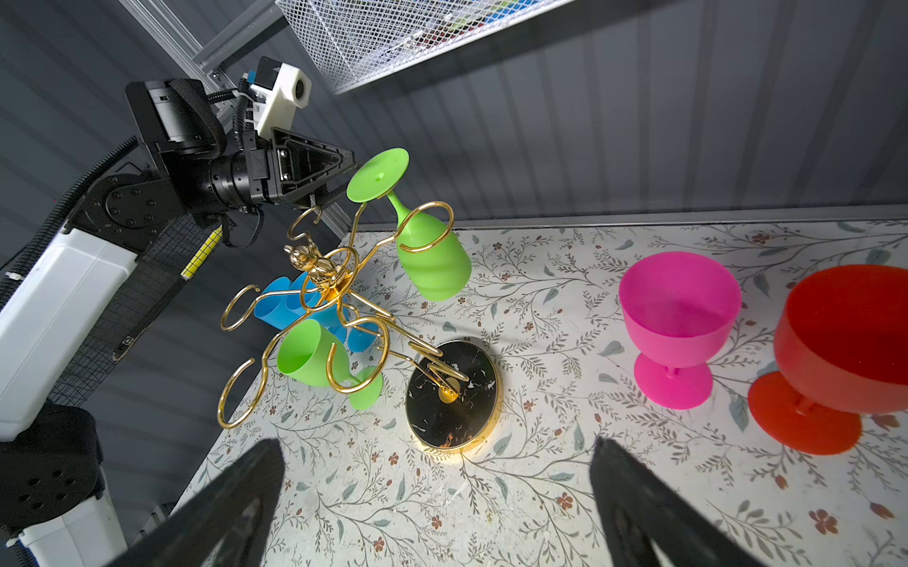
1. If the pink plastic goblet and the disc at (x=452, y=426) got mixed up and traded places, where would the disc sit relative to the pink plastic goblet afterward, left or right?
right
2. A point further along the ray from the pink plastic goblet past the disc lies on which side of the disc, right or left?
left
